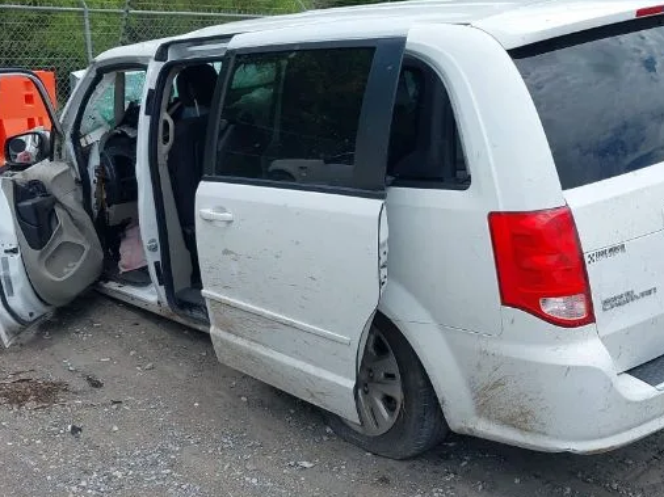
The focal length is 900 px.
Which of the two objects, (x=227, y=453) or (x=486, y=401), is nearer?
(x=486, y=401)

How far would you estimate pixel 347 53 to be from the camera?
11.7 feet

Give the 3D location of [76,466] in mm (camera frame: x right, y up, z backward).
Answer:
(-1097, -936, -3984)

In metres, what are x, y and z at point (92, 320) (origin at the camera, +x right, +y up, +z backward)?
(-1.48, -0.44, -5.67)

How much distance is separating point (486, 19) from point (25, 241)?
3091mm

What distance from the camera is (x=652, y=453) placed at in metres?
3.77

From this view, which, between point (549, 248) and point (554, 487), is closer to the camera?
point (549, 248)

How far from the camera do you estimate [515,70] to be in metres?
3.07

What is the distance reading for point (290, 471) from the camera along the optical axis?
12.6 ft

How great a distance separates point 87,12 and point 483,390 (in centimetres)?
878

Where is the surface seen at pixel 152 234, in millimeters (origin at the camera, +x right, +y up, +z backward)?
(-928, 78, -4721)

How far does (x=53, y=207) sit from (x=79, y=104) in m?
0.89

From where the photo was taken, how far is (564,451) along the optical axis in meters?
3.08

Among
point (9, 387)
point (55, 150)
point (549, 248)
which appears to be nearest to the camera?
point (549, 248)

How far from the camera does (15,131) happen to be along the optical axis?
10.1 meters

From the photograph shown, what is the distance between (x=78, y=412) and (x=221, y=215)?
1.35 m

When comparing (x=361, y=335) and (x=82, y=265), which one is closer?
(x=361, y=335)

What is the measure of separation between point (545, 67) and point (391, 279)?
0.96 meters

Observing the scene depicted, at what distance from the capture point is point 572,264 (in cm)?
292

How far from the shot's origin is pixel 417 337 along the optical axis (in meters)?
3.34

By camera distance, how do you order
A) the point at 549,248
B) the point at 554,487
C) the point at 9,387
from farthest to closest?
the point at 9,387
the point at 554,487
the point at 549,248

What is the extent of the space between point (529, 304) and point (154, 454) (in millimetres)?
1940

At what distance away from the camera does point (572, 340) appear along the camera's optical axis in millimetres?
2967
